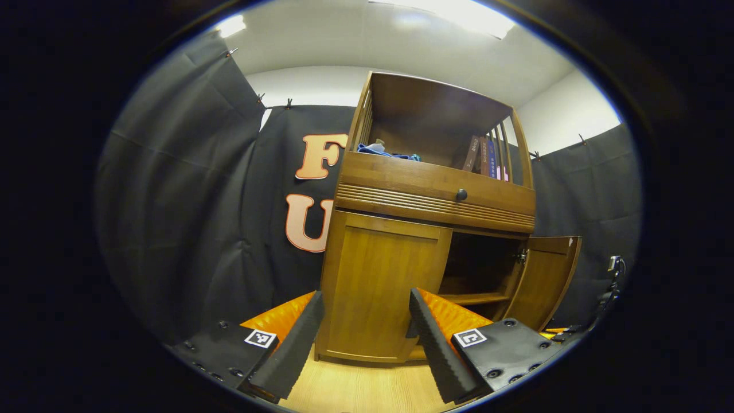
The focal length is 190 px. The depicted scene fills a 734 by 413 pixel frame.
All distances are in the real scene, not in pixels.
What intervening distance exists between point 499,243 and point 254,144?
139.0 cm

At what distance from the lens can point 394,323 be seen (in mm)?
375

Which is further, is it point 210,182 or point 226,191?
point 226,191

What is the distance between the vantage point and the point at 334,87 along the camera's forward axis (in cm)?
107.7

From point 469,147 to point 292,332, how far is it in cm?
77.4

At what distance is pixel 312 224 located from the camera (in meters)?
0.934

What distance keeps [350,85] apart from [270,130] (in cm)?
70.2

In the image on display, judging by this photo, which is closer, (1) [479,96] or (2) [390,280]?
(2) [390,280]

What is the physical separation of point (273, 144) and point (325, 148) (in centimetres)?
35.4

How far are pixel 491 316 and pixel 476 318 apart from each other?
0.576m

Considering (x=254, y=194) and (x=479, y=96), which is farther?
(x=254, y=194)

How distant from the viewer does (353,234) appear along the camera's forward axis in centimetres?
39.4

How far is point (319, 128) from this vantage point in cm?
100.6

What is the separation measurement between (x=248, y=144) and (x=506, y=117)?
1.379 m

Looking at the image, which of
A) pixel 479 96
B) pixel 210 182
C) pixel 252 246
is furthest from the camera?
pixel 252 246

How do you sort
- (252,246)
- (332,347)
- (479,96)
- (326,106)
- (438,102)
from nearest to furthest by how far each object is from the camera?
(332,347) → (479,96) → (438,102) → (252,246) → (326,106)

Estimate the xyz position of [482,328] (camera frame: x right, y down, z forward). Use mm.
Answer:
(64, 73, 64)

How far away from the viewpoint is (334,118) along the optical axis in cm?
102.2

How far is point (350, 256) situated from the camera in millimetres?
391

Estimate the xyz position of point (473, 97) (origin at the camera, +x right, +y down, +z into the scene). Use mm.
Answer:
(422, -496, 488)

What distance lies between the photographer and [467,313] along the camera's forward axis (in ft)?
0.293

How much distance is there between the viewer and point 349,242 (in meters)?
0.394

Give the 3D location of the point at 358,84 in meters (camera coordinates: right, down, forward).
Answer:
(-0.050, -1.095, 1.088)
